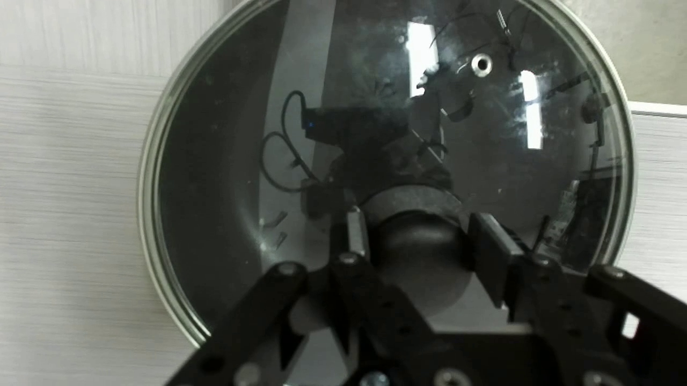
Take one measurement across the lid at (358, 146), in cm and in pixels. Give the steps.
Physical span ≈ 24.7 cm
Edges: (140, 187), (624, 98)
Span in pixels = √((624 - 140)² + (187 - 98)²) = 492 px
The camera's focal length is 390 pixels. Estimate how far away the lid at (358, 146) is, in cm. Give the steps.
Distance = focal length × physical span / span in pixels = 390 × 24.7 / 492 = 19.6 cm
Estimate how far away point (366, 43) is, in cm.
19.0
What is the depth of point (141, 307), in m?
0.35
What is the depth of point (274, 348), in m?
0.10
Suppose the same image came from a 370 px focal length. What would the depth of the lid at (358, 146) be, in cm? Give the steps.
Distance = focal length × physical span / span in pixels = 370 × 24.7 / 492 = 18.6 cm
